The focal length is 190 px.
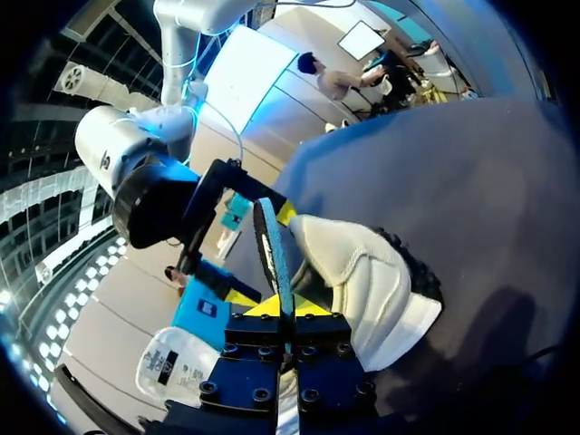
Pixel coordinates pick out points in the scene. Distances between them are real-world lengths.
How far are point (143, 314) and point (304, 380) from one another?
2374 millimetres

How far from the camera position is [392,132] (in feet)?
0.906

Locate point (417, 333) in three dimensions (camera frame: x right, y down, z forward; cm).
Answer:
(9.5, 8.3, 9.9)

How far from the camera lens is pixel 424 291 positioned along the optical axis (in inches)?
4.82

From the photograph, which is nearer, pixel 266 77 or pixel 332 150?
pixel 332 150

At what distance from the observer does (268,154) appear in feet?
7.057

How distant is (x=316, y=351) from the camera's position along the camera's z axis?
0.062 meters

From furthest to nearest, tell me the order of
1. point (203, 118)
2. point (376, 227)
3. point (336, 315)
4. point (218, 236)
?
point (218, 236), point (203, 118), point (376, 227), point (336, 315)

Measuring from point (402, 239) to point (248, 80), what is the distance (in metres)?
1.856

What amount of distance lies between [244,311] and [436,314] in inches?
16.57

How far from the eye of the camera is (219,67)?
1262 millimetres

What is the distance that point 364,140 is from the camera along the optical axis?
357mm

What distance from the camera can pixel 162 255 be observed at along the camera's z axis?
2.177 m

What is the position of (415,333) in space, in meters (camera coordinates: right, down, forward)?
(0.093, 0.082, 0.100)

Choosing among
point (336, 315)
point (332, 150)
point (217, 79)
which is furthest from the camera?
point (217, 79)

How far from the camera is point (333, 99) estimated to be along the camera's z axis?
1.558 meters

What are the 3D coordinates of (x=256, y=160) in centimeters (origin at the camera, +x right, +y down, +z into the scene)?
(-38.5, -72.8, 218.0)

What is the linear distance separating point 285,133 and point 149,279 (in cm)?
244.3

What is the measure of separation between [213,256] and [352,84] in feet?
8.912

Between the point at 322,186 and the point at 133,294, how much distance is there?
2389 mm

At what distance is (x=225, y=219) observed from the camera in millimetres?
1680

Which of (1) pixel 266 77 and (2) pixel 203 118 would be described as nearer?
(1) pixel 266 77
